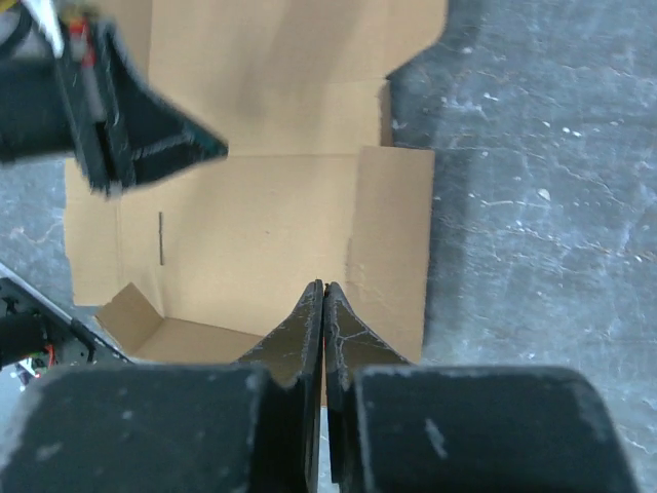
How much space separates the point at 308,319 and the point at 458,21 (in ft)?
0.96

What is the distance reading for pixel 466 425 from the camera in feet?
0.10

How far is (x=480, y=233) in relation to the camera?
31.3 centimetres

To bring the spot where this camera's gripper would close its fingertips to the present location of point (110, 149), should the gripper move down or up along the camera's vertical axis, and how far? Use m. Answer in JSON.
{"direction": "up", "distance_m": 0.076}

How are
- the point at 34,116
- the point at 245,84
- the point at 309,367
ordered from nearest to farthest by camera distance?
the point at 309,367, the point at 34,116, the point at 245,84

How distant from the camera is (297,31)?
0.35m

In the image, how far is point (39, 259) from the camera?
21.13 inches

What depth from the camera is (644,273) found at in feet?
0.90

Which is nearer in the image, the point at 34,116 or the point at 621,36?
the point at 34,116

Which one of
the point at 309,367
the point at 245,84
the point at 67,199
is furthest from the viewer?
the point at 67,199

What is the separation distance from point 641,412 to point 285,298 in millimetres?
293

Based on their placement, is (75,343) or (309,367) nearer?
(309,367)

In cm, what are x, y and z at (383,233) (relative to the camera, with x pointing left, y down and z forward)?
(-3.7, -0.9, 27.0)

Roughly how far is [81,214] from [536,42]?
509mm

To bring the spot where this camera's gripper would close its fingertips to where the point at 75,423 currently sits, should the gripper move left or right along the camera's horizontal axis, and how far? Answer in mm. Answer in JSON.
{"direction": "left", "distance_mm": 18}

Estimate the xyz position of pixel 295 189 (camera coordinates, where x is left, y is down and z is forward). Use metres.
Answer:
(0.031, -0.054, 0.370)

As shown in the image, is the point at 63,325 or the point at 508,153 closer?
the point at 508,153

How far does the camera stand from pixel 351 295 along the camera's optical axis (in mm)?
280

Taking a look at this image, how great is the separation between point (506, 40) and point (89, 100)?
28.0 cm

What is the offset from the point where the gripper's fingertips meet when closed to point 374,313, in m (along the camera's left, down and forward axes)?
(-0.034, 0.029, 0.130)

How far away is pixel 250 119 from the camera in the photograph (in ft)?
1.25

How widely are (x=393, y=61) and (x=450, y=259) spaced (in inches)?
6.41

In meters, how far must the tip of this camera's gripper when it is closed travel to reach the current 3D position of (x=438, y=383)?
0.12

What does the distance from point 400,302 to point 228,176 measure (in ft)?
0.72

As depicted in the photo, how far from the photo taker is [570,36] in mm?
275

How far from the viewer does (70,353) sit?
52.3 cm

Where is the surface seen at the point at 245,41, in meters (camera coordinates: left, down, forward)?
(0.077, -0.193, 0.373)
